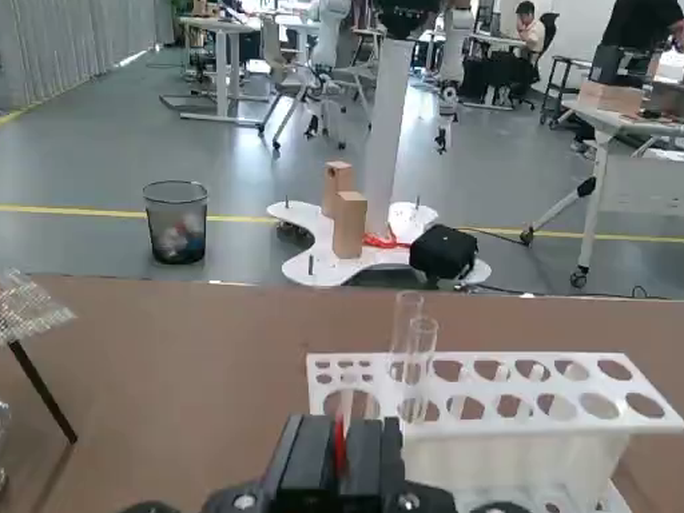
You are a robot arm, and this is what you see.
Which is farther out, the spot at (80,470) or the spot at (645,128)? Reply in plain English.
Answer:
It would be the spot at (645,128).
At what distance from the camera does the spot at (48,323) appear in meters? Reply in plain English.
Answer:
About 0.27 m.
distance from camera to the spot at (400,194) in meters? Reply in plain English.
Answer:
Around 3.18 m.
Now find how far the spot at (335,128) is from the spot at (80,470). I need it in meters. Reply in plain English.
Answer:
Somewhere around 4.36 m.
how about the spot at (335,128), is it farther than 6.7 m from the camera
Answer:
no
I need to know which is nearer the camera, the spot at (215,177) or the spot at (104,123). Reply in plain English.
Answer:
the spot at (215,177)
